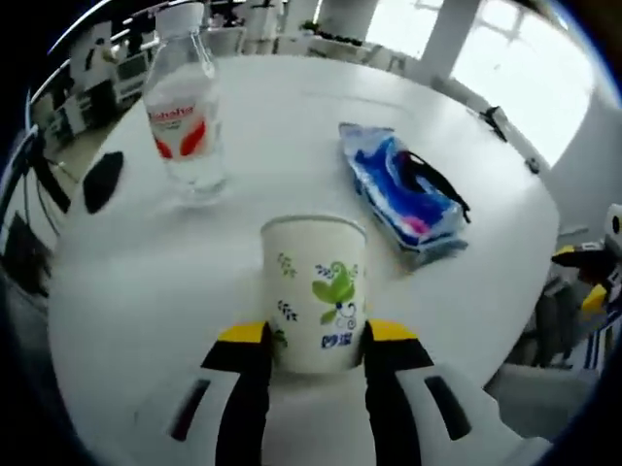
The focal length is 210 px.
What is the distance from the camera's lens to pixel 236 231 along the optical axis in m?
0.171

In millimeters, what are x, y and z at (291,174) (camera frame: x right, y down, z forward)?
(-29, -64, 221)

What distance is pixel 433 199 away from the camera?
0.613 feet

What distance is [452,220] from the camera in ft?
0.584

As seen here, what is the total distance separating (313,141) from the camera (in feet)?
0.873

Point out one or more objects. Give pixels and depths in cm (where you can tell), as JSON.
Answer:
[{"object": "white table", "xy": [292, 125], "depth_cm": 28.1}, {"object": "clear water bottle", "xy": [185, 116]}, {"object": "white paper cup", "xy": [314, 291], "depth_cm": 8.7}, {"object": "blue packet", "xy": [403, 189], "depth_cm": 20.6}]

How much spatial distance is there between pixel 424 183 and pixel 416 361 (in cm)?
23.9

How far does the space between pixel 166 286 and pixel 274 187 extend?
5.57 inches

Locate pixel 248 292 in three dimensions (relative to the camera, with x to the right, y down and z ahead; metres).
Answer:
(-0.053, 0.046, 0.146)

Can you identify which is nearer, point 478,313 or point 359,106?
point 478,313

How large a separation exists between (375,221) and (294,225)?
0.132 meters

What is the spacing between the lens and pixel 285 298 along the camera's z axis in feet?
0.292

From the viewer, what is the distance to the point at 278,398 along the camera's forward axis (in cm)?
10.7

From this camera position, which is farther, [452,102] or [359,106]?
[452,102]

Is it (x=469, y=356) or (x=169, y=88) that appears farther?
(x=469, y=356)

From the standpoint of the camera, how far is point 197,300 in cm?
13.3

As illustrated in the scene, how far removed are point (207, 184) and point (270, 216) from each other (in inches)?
2.58

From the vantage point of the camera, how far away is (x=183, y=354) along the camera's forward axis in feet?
0.353
